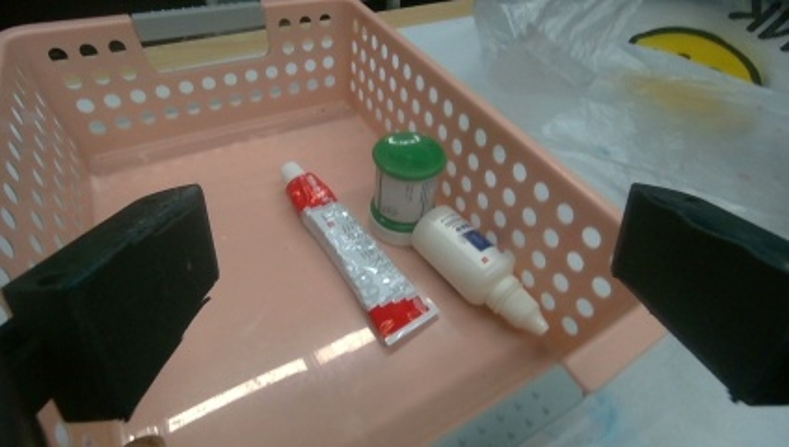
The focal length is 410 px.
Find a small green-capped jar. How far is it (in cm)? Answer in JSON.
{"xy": [406, 181], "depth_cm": 20.7}
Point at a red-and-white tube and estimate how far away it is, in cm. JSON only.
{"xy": [360, 252], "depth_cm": 22.1}
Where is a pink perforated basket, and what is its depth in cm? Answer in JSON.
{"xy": [521, 187], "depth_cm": 19.2}
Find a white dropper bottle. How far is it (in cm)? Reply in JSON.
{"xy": [475, 267], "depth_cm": 20.0}
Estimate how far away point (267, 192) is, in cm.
26.4
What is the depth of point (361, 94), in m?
0.318
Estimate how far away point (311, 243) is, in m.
0.238
